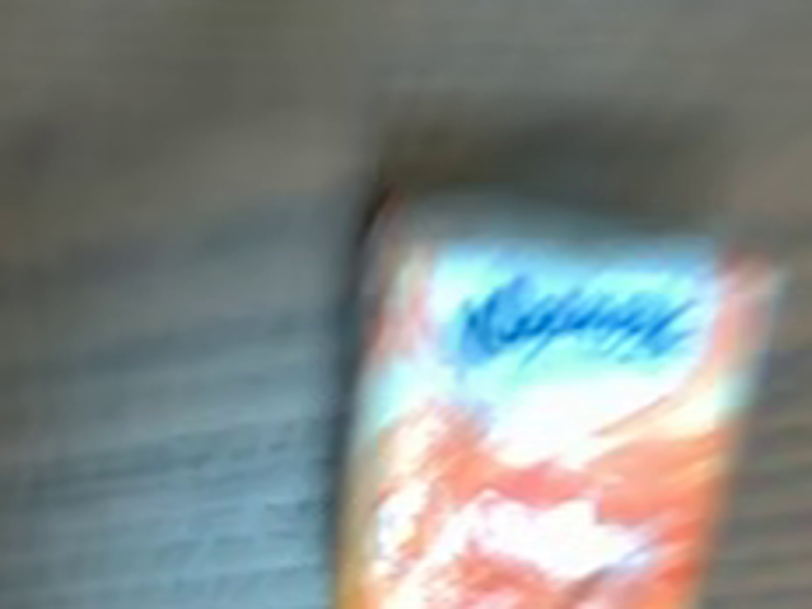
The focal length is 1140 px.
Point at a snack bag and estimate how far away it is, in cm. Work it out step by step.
Pixel: (568, 330)
Edge pixels: (353, 442), (725, 483)
Size in pixels = sqrt((725 - 353)^2 + (483 - 442)^2) = 374 px
Physical size: about 5.1 cm
Depth = focal length * physical size / size in pixels = 1140 * 5.1 / 374 = 15.5 cm
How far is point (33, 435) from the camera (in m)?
0.177
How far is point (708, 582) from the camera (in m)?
0.194
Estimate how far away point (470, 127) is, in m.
0.162
